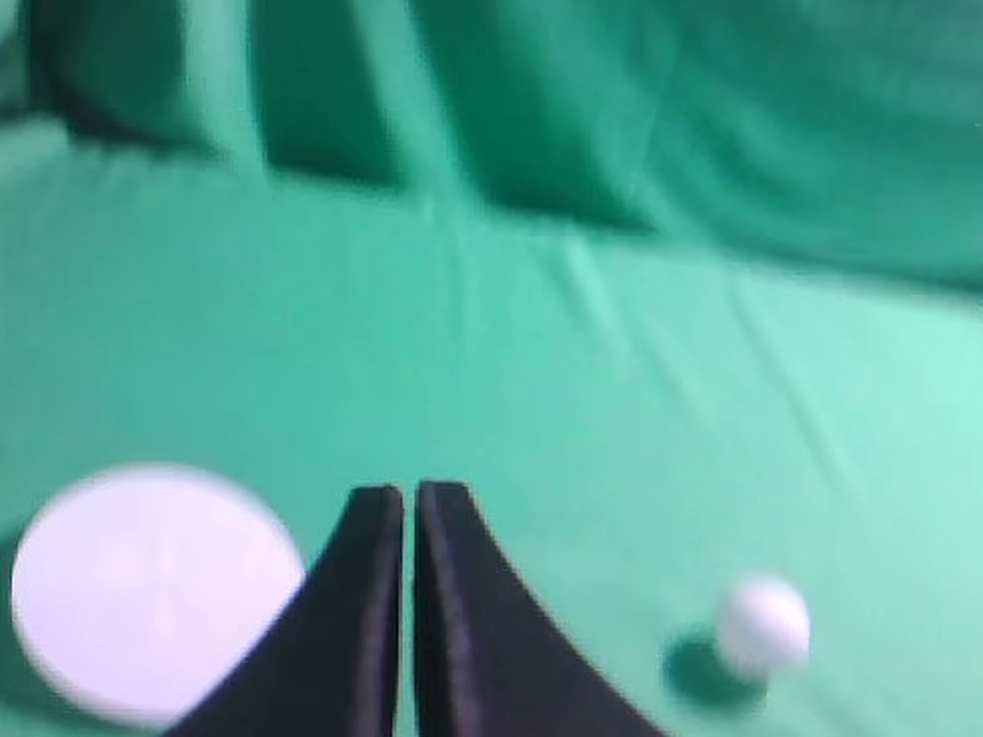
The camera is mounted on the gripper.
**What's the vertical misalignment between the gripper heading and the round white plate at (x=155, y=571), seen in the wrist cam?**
Down: 17.8 centimeters

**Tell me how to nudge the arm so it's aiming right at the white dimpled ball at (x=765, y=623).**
Right: 15.1 centimeters, then down: 20.5 centimeters

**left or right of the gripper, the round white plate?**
Left

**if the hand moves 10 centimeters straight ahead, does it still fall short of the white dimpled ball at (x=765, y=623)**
Yes

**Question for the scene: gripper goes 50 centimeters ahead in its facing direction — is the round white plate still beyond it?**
No

